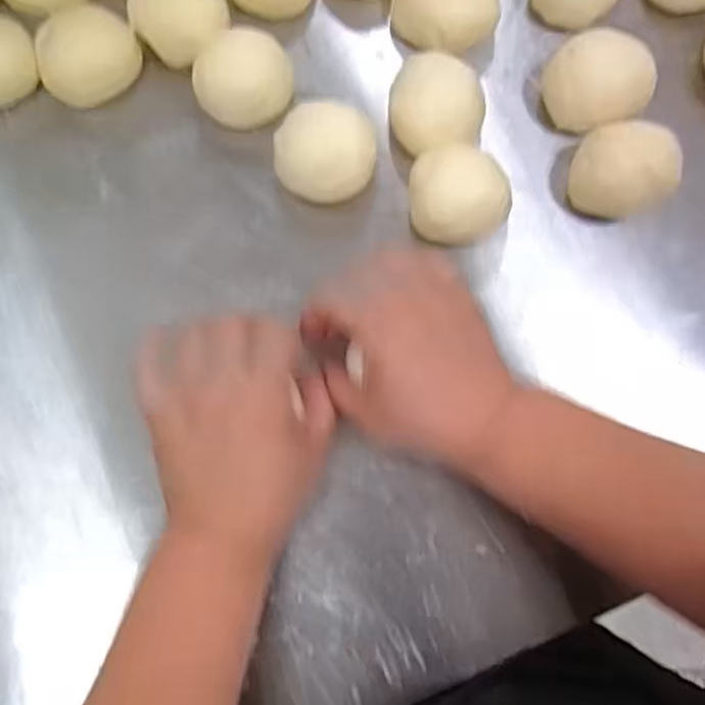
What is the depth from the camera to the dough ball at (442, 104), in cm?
46.8
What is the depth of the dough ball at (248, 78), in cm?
47.2
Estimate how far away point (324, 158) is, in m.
0.44
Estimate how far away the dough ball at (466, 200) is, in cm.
44.5
